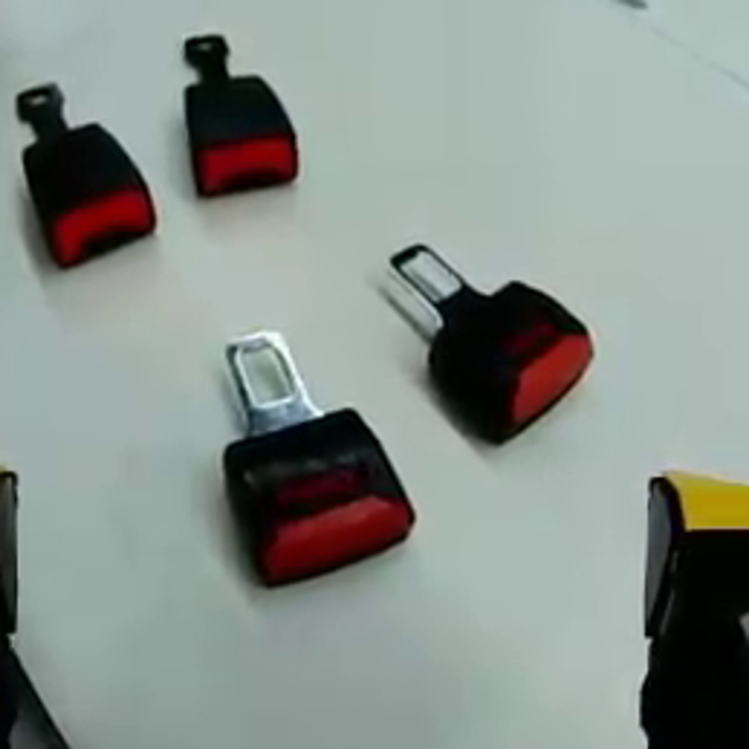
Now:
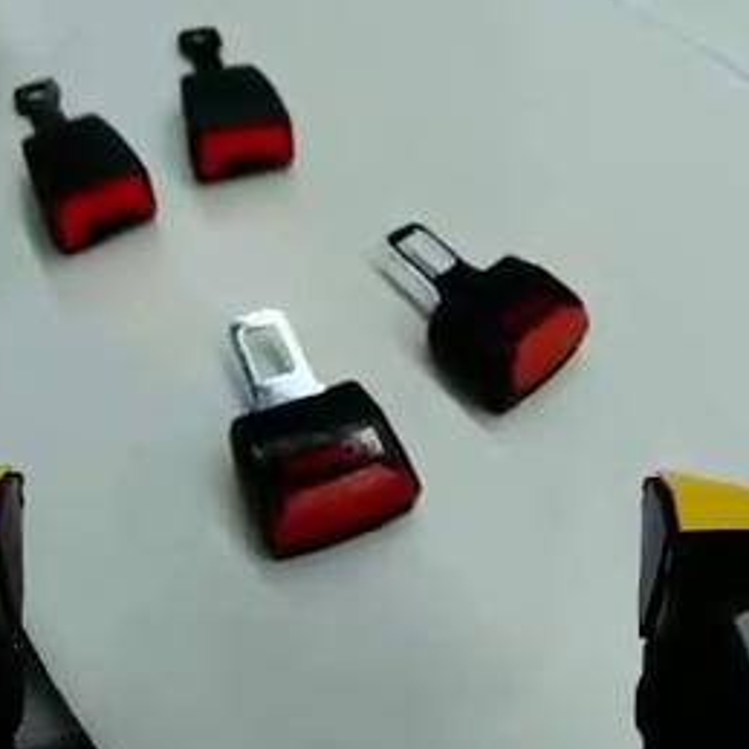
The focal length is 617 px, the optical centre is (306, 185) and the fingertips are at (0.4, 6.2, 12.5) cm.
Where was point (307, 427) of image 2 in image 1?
[302, 454]
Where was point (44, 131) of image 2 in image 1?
[46, 139]
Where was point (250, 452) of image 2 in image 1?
[243, 478]
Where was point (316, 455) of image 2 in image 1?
[310, 484]
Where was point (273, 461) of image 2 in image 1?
[266, 488]
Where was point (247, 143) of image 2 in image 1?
[250, 157]
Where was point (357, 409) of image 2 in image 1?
[353, 437]
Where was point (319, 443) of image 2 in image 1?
[313, 472]
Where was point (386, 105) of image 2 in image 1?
[393, 119]
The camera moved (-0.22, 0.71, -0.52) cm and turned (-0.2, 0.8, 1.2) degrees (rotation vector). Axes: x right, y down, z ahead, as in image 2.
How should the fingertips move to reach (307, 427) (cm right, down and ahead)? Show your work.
Same point in image 1: (302, 454)
Lens distortion: too large to triangulate
Depth ≈ 18.8 cm
Right of the camera ≈ 0.0 cm
Down from the camera ≈ 7.8 cm
Offset = (right, down, depth) - fingertips = (0.0, 7.8, 18.8) - (0.4, 6.2, 12.5) = (-0.4, 1.6, 6.3) cm
Would closing now pinch that exact spot? no
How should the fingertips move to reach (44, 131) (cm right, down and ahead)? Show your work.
Same point in image 1: (46, 139)
Lens distortion: too large to triangulate
Depth ≈ 29.8 cm
Right of the camera ≈ -13.6 cm
Down from the camera ≈ -2.8 cm
Offset = (right, down, depth) - fingertips = (-13.6, -2.8, 29.8) - (0.4, 6.2, 12.5) = (-14.0, -9.0, 17.3) cm
Would closing now pinch that exact spot? no
